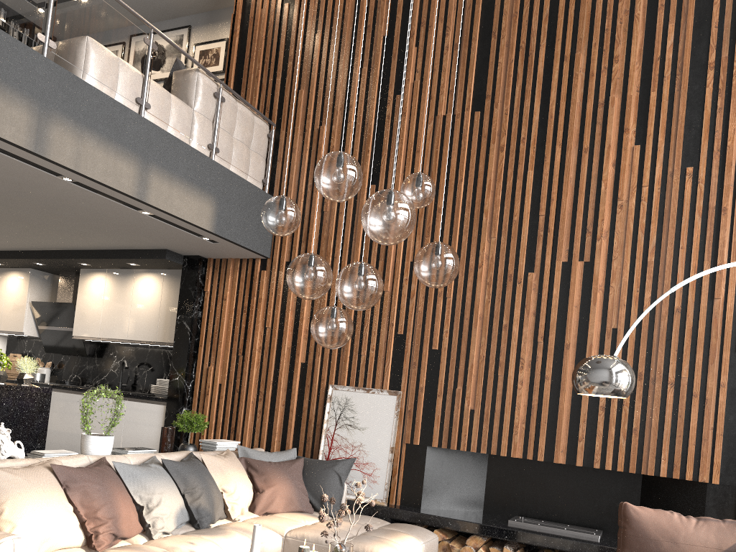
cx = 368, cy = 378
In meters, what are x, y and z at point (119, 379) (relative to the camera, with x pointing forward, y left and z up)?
(7.43, 2.93, -0.02)

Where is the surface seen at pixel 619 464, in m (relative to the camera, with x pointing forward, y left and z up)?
(4.76, -1.91, -0.65)

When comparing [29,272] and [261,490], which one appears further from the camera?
[29,272]

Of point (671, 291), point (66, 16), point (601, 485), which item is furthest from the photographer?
point (601, 485)

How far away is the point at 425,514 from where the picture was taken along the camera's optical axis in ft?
17.1

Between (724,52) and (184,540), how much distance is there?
5154mm

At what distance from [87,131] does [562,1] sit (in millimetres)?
3917

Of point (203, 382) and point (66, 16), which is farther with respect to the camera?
point (203, 382)

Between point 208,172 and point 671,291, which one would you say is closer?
point 671,291

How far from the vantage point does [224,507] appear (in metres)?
4.61

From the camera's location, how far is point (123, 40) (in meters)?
4.51

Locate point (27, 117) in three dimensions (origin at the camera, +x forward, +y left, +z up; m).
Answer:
(3.81, 2.06, 1.58)

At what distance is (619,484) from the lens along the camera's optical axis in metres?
5.18

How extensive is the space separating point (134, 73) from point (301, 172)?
6.12 ft

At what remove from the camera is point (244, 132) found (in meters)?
5.85

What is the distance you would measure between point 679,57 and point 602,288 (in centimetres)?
184

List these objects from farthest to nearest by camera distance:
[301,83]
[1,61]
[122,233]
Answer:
[301,83] → [122,233] → [1,61]

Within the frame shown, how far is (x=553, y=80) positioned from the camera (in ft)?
17.0

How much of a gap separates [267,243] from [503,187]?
2318mm

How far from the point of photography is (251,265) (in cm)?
632

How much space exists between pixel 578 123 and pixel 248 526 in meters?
4.06

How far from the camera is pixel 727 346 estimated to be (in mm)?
4519

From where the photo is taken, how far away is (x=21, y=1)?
3.80 metres
